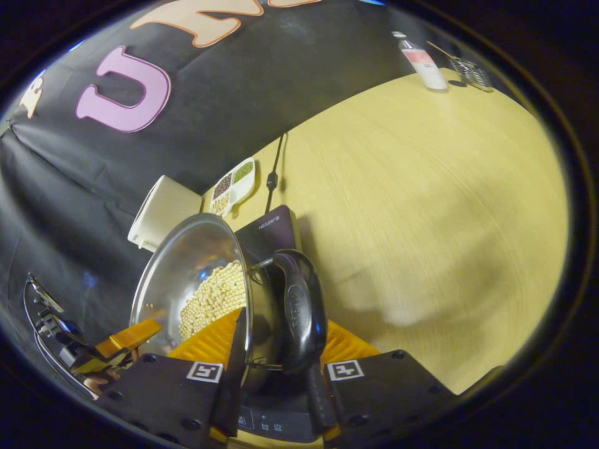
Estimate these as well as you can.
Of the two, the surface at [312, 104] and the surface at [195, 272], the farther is the surface at [312, 104].
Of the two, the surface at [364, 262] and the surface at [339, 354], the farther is the surface at [364, 262].
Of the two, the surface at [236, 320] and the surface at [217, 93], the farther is the surface at [217, 93].
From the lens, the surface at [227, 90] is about 0.35 m away.
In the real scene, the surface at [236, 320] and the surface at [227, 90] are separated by 0.50 m, point to point.
